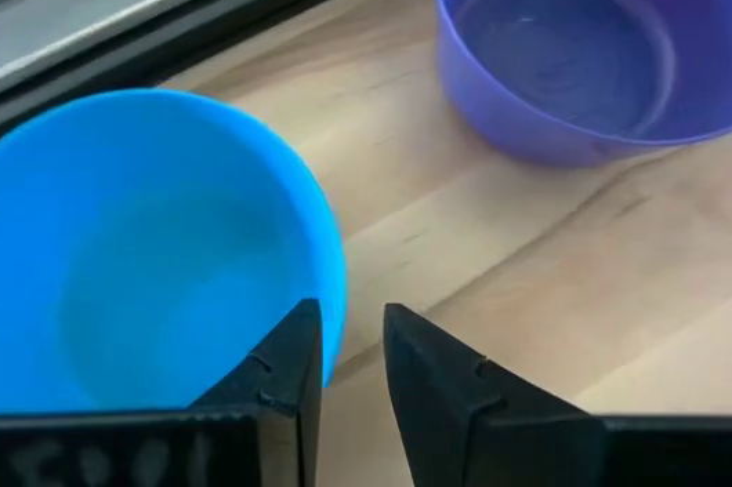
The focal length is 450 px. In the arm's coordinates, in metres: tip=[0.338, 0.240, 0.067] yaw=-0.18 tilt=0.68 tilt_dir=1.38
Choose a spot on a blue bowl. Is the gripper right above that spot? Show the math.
Blue bowl: pixel (133, 237)
Spot straight below the gripper: (344, 344)
Error right in the picture ~ -0.077 m
Error up in the picture ~ 0.038 m
Picture right, in the arm's axes = (cos(yaw), sin(yaw)) = (cos(-0.18), sin(-0.18)) = (0.984, -0.179)
Picture up, in the arm's axes = (-sin(yaw), cos(yaw)) = (0.179, 0.984)
Move = error right * picture right + error up * picture up = -0.077 * (0.984, -0.179) + 0.038 * (0.179, 0.984) = (-0.069, 0.051) m
Target = tip + move = (0.338, 0.240) + (-0.069, 0.051) = (0.269, 0.291) m
Length of the move = sqrt((-0.069)**2 + 0.051**2) = 0.086 m
Lined up (within 0.02 m)? 0.086 >= 0.02, so no
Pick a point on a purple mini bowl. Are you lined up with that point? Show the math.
Purple mini bowl: pixel (595, 77)
Spot straight below the gripper: (344, 344)
Error right in the picture ~ 0.105 m
Error up in the picture ~ 0.105 m
Picture right, in the arm's axes = (cos(yaw), sin(yaw)) = (cos(-0.18), sin(-0.18)) = (0.984, -0.179)
Picture up, in the arm's axes = (-sin(yaw), cos(yaw)) = (0.179, 0.984)
Move = error right * picture right + error up * picture up = 0.105 * (0.984, -0.179) + 0.105 * (0.179, 0.984) = (0.122, 0.085) m
Target = tip + move = (0.338, 0.240) + (0.122, 0.085) = (0.460, 0.325) m
Length of the move = sqrt(0.122**2 + 0.085**2) = 0.149 m
Lined up (within 0.02 m)? 0.149 >= 0.02, so no
